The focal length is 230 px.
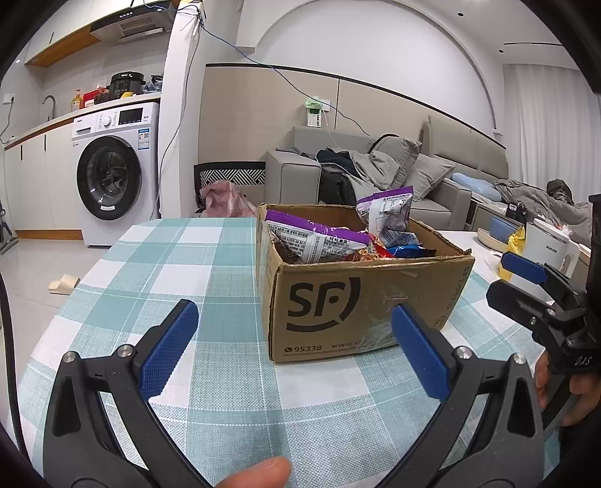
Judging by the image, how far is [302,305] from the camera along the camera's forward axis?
6.10 inches

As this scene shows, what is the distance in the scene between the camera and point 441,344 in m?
0.068

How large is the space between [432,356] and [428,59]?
269.1 centimetres

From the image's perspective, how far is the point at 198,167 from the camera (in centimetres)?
150.4

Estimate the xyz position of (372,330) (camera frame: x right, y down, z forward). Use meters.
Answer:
(0.068, 0.084, 0.181)

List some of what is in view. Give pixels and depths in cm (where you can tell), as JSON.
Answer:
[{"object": "grey sofa", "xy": [424, 180], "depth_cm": 137.3}, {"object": "pale tiled floor", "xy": [33, 270]}, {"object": "white front-loading washing machine", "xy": [112, 176], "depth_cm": 102.5}, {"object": "beige panelled wall", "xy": [262, 109], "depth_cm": 151.9}]

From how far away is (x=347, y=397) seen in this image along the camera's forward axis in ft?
0.504

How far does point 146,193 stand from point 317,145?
3.896ft

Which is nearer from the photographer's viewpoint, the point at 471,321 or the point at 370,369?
the point at 370,369

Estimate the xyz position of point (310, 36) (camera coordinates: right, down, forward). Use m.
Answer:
(0.135, -1.602, 1.347)

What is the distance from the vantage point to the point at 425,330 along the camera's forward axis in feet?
0.259

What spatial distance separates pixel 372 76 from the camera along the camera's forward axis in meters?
1.555

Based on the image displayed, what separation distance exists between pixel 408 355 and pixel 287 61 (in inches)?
76.13

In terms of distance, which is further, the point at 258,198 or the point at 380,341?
the point at 258,198

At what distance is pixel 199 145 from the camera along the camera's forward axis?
5.028 feet

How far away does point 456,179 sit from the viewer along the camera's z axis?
1739 mm

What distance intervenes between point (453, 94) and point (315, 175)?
2196 mm

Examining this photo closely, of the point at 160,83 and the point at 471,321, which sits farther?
the point at 160,83
